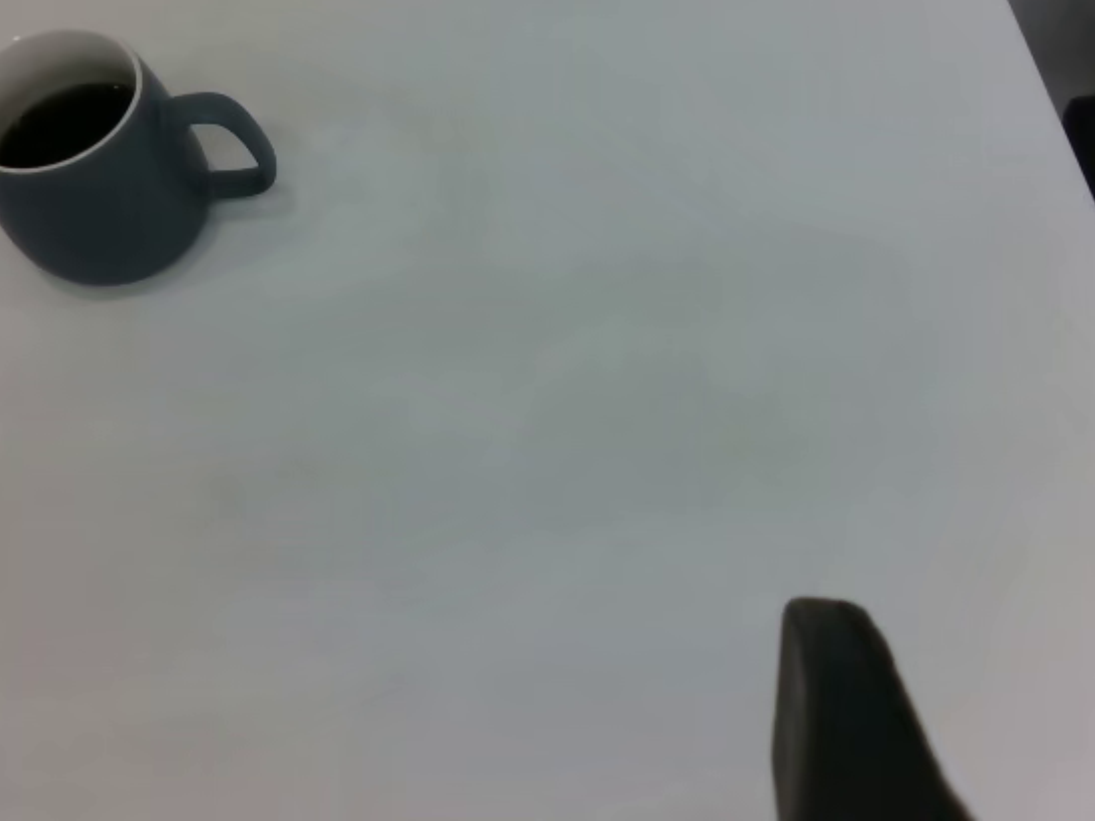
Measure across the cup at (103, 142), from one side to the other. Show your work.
True size ≈ 9.2 cm
Edge pixels: (1, 223), (168, 92)
Size in pixels = √((168 - 1)² + (223 - 92)²) = 212 px
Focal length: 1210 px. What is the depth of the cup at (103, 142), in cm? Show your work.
Distance from the camera = focal length · true size / size in pixels = 1210 · 9.2 / 212 = 52.5 cm
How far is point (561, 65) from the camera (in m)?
0.612
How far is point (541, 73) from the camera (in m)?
0.610
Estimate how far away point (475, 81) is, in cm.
61.0
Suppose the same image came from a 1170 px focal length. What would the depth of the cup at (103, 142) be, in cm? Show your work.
Distance from the camera = focal length · true size / size in pixels = 1170 · 9.2 / 212 = 50.8 cm
